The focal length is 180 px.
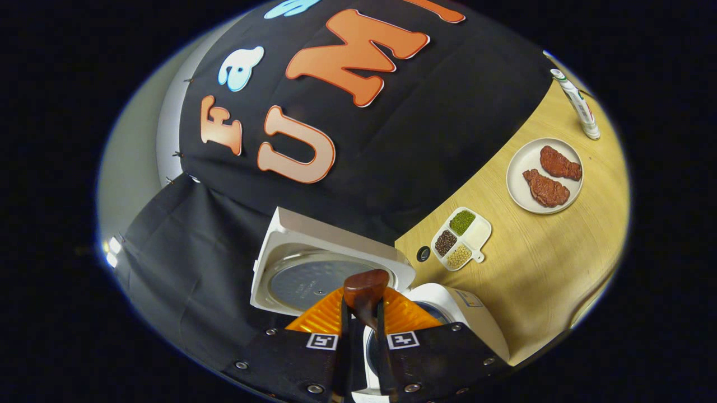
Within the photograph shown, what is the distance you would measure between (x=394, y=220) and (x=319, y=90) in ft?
2.292

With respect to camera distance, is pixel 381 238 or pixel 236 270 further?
pixel 381 238

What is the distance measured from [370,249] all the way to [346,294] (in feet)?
0.337

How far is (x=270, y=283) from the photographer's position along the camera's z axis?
0.225 m

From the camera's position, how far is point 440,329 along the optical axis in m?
0.063

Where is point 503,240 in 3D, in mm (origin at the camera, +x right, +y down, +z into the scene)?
(313, 88, 293)

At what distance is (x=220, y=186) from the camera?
0.821 m

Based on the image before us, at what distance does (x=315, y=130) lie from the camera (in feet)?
1.816

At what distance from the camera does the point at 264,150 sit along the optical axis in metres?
0.642

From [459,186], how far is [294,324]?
71.7cm

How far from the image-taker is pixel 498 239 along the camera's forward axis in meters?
0.309

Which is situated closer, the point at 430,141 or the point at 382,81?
the point at 382,81

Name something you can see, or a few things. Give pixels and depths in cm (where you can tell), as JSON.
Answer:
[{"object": "divided dish", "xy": [461, 239], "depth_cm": 40.5}, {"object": "plate", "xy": [524, 168]}, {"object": "desk", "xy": [555, 252]}]

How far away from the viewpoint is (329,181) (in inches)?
28.61

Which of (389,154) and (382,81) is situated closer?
(382,81)

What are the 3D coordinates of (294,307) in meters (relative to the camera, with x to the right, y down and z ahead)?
(-0.120, 0.211, 0.264)

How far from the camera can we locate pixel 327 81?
1.362 feet

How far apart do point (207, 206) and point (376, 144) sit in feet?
3.165
